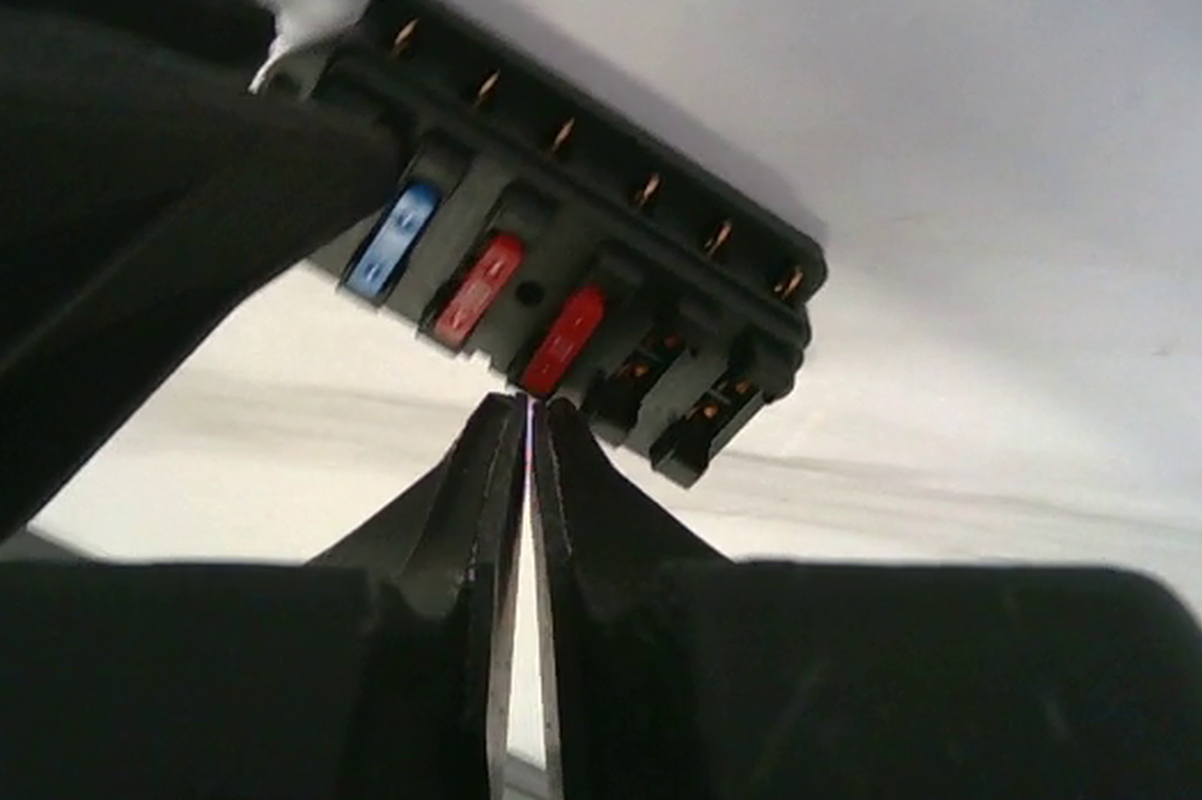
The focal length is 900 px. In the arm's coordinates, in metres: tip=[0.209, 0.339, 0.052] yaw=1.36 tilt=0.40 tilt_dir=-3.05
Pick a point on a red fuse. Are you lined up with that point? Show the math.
Red fuse: pixel (503, 253)
Going straight down, the gripper lands at: (520, 376)
Error right in the image ≈ -0.003 m
Error up in the image ≈ 0.023 m
Image right, in the arm's axes = (cos(yaw), sin(yaw)) = (cos(1.36), sin(1.36)) = (0.209, 0.978)
Image up, in the arm's axes = (-sin(yaw), cos(yaw)) = (-0.978, 0.209)
Move = error right × image right + error up × image up = -0.003 × (0.209, 0.978) + 0.023 × (-0.978, 0.209) = (-0.023, 0.002) m
Goal = tip + move = (0.209, 0.339) + (-0.023, 0.002) = (0.186, 0.341) m
Distance to move = √((-0.023)² + 0.002²) = 0.023 m
Lined up (within 0.02 m)? 0.023 ≥ 0.02, so no
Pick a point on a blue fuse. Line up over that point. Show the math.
Blue fuse: pixel (402, 225)
Going straight down, the gripper lands at: (520, 376)
Error right in the image ≈ -0.019 m
Error up in the image ≈ 0.029 m
Image right, in the arm's axes = (cos(yaw), sin(yaw)) = (cos(1.36), sin(1.36)) = (0.209, 0.978)
Image up, in the arm's axes = (-sin(yaw), cos(yaw)) = (-0.978, 0.209)
Move = error right × image right + error up × image up = -0.019 × (0.209, 0.978) + 0.029 × (-0.978, 0.209) = (-0.032, -0.013) m
Goal = tip + move = (0.209, 0.339) + (-0.032, -0.013) = (0.177, 0.326) m
Distance to move = √((-0.032)² + (-0.013)²) = 0.035 m
Lined up to begin with (within 0.02 m)? 0.035 ≥ 0.02, so no
